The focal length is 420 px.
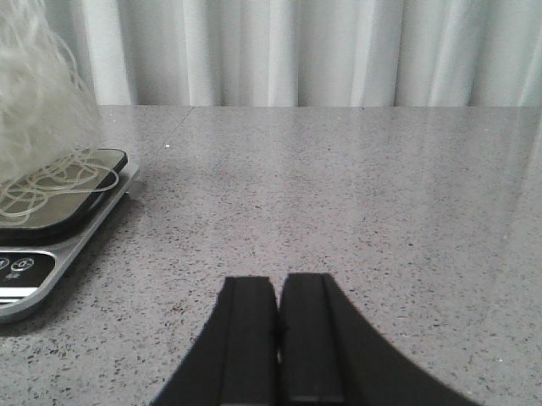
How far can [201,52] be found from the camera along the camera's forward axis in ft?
2.177

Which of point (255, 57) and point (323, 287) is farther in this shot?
point (255, 57)

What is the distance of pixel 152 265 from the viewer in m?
0.285

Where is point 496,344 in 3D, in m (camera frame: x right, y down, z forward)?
(0.120, 0.080, 0.222)

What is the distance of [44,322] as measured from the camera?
0.774 ft

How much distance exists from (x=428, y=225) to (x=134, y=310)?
0.750 ft

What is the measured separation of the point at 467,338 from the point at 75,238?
0.797 feet

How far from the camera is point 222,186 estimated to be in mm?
401

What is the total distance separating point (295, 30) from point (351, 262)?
47.6 cm

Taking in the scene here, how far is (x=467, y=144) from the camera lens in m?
0.514

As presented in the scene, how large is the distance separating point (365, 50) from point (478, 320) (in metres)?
0.513

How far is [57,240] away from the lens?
269 mm

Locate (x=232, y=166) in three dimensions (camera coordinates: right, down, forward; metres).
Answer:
(-0.039, -0.029, 0.451)

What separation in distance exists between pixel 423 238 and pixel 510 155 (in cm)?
23.7

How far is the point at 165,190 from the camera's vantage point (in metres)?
0.393

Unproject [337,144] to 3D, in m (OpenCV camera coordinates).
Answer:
(0.085, -0.061, 0.514)

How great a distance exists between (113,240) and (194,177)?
0.417 feet

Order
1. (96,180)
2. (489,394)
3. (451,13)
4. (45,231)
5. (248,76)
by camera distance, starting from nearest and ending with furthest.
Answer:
1. (489,394)
2. (45,231)
3. (96,180)
4. (451,13)
5. (248,76)

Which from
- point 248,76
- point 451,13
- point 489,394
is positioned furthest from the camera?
point 248,76

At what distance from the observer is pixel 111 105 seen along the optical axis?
694 millimetres

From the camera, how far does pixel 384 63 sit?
0.665m

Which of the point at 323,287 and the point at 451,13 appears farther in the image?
the point at 451,13

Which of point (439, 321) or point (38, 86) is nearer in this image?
point (439, 321)
